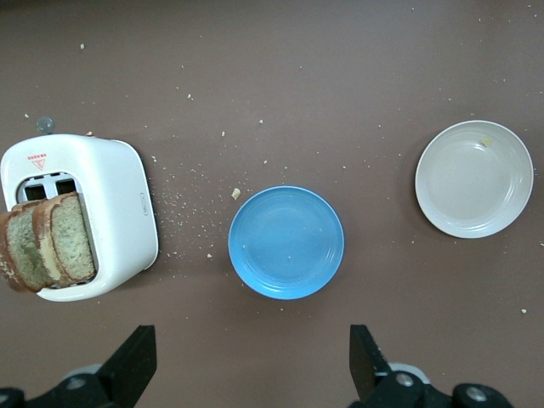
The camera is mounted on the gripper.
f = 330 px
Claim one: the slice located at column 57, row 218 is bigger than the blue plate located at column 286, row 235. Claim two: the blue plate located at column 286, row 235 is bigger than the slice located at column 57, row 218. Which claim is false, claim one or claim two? claim one
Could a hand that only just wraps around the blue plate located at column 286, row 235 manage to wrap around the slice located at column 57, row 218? yes
